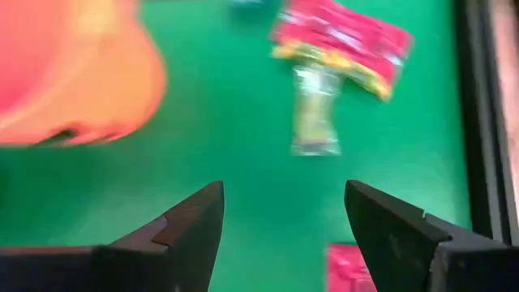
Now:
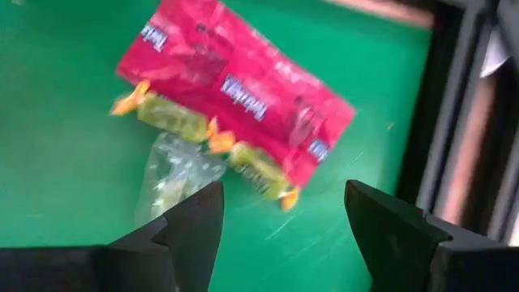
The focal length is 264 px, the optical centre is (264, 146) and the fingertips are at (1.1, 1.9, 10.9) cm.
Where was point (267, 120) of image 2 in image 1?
[358, 47]
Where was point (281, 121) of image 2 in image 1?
[366, 47]
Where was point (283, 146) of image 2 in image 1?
[371, 60]
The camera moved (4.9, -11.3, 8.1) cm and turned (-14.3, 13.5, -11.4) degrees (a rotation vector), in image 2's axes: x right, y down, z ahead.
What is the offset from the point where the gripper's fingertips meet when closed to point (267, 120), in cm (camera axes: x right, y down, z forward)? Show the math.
Match in image 1: (358, 47)
Lens distortion: small
Corrected for the turn = (358, 47) rotated by (14.3, -13.5, 11.4) degrees = (325, -11)
Shift in y = -11 − 120 = -131 px
Pixels from centre = -11 − 146 = -157 px
Depth = (focal length × move down − pixels from centre × move ahead) ÷ shift = (264 × (-11.3) − (-157) × 8.1) ÷ (-131) = (-2983.2 − (-1271.7)) ÷ (-131) = -1711.5 ÷ (-131) = 13.1 cm
Right of the camera = (x − centre x) × depth ÷ focal length = (267 − 264) × 13.1 ÷ 264 = 0.1 cm
Down from the camera = (y − centre y) × depth ÷ focal length = (120 − 146) × 13.1 ÷ 264 = -1.3 cm
From the fingertips = (right, down, depth) − fingertips = (0.1, -1.3, 13.1) − (1.1, 1.9, 10.9) = (-1.0, -3.2, 2.2) cm
Would the fingertips close on that exact spot? no
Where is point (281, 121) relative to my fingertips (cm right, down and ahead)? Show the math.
Match in image 1: (366, 47)
Lens distortion: small
Corrected for the turn = (366, 47) rotated by (14.3, -13.5, 11.4) degrees = (332, -8)
Shift in y = -8 − 121 = -129 px
Pixels from centre = -8 − 146 = -154 px
Depth = (focal length × move down − pixels from centre × move ahead) ÷ shift = (264 × (-11.3) − (-154) × 8.1) ÷ (-129) = (-2983.2 − (-1247.4)) ÷ (-129) = -1735.8 ÷ (-129) = 13.5 cm
Right of the camera = (x − centre x) × depth ÷ focal length = (281 − 264) × 13.5 ÷ 264 = 0.9 cm
Down from the camera = (y − centre y) × depth ÷ focal length = (121 − 146) × 13.5 ÷ 264 = -1.3 cm
From the fingertips = (right, down, depth) − fingertips = (0.9, -1.3, 13.5) − (1.1, 1.9, 10.9) = (-0.2, -3.2, 2.6) cm
Would the fingertips close on that exact spot? no
